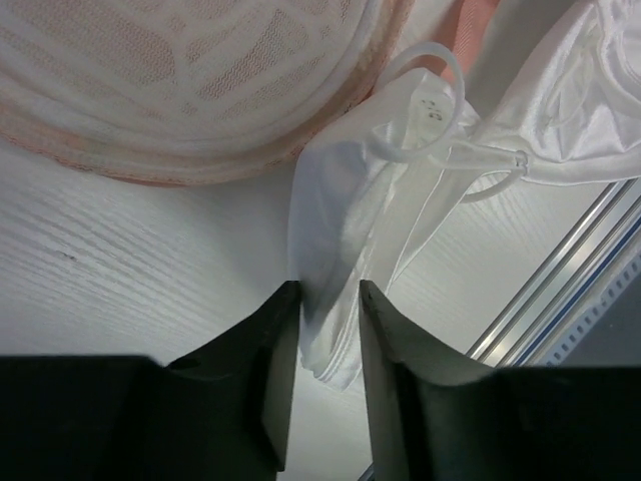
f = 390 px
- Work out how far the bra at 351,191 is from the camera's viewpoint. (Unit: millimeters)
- 133 millimeters.
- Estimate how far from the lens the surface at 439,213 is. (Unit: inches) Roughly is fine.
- 8 inches.
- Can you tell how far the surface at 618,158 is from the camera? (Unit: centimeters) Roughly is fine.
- 24 centimeters.
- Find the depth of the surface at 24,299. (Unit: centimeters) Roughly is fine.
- 16 centimeters.
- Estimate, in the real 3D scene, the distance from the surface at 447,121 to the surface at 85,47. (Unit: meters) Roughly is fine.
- 0.13 meters.
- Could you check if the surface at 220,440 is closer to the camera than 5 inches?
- Yes.
